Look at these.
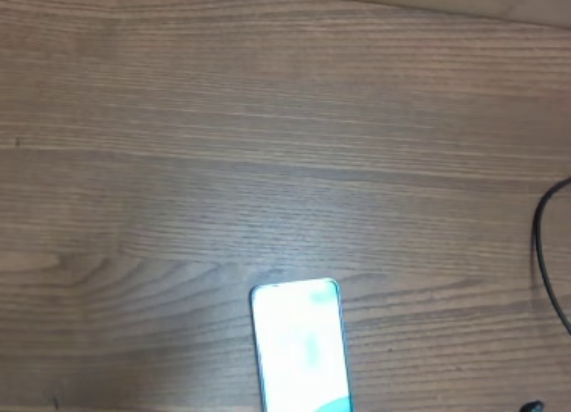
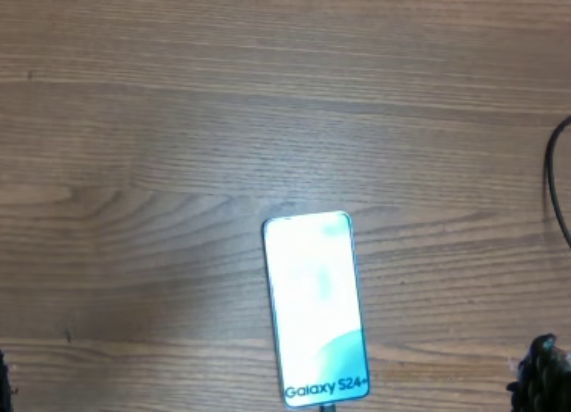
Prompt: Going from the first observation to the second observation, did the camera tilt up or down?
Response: down

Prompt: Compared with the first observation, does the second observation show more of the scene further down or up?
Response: down

